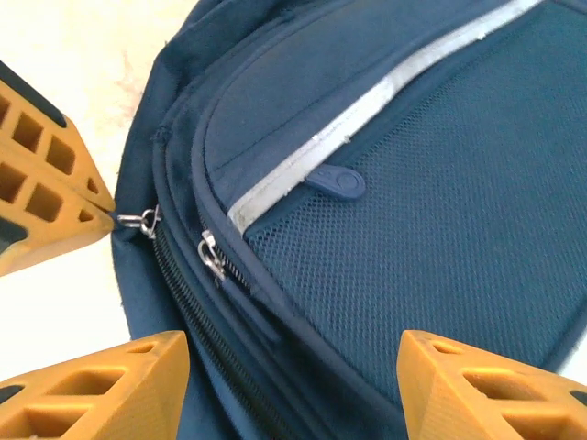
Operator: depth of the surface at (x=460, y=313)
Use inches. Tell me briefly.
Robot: Estimated at 4.8 inches.
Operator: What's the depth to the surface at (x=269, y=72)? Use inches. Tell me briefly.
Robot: I'd say 5.9 inches.
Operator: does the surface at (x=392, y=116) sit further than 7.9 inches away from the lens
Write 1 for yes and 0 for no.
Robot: 0
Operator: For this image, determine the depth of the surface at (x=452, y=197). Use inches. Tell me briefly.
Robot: The depth is 5.6 inches.
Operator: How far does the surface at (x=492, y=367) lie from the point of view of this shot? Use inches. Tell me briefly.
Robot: Its depth is about 2.8 inches.
